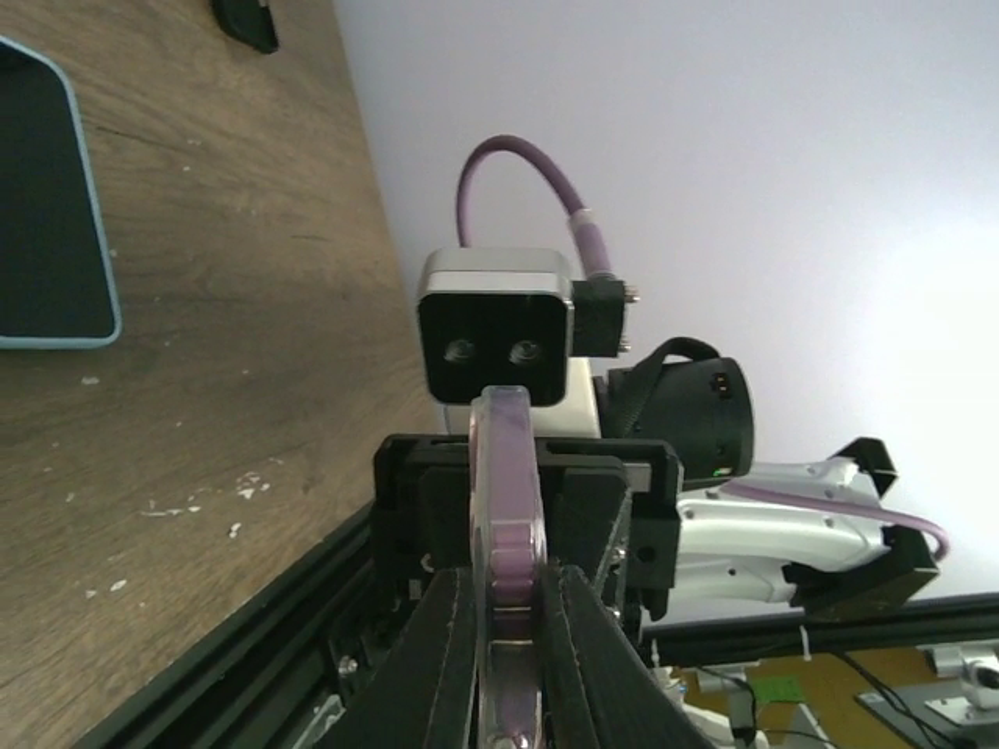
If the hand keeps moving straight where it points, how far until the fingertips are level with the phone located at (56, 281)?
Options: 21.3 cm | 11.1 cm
21.3 cm
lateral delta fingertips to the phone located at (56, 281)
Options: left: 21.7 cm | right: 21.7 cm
left: 21.7 cm
